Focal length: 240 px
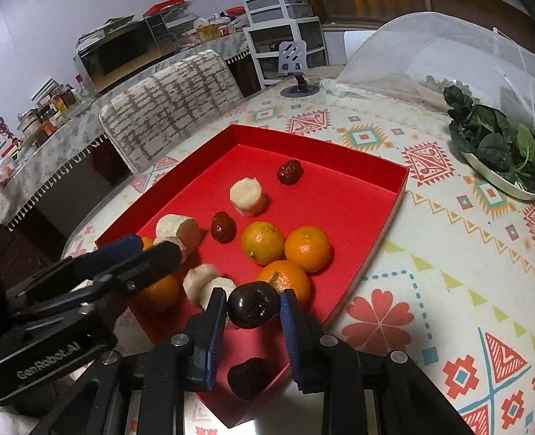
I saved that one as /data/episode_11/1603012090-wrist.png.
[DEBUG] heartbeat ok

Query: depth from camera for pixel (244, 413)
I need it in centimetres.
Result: Roughly 9 cm from the viewpoint.
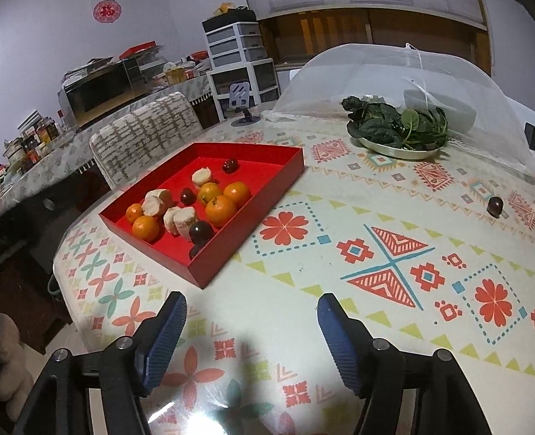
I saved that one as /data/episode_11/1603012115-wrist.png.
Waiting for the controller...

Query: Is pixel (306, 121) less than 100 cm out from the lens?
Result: yes
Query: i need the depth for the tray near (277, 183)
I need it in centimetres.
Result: Maybe 29 cm.
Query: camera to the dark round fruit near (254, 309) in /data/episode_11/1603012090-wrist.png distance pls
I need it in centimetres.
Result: About 11 cm from the camera.
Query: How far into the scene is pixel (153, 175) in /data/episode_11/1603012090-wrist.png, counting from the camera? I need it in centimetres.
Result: Somewhere near 34 cm.
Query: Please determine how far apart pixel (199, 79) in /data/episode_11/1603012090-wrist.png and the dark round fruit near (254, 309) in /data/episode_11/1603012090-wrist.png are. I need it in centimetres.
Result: Around 65 cm.
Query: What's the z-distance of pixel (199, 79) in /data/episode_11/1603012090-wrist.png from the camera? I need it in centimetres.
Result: Depth: 57 cm.
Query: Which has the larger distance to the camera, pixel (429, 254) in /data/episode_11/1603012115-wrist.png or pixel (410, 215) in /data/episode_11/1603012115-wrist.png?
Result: Pixel (410, 215) in /data/episode_11/1603012115-wrist.png.
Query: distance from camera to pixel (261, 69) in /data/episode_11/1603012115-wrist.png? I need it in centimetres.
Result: It's about 135 cm away.
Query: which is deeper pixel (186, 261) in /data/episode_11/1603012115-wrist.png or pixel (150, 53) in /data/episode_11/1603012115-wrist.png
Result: Farther: pixel (150, 53) in /data/episode_11/1603012115-wrist.png
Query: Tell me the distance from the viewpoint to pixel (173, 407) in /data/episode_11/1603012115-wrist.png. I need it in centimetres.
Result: It's about 12 cm away.
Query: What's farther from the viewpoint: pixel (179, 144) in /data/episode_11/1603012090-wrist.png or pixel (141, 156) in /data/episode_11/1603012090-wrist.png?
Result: Pixel (141, 156) in /data/episode_11/1603012090-wrist.png is further.
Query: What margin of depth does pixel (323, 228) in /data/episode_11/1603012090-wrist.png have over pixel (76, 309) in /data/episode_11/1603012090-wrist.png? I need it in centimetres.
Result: That's about 14 cm.
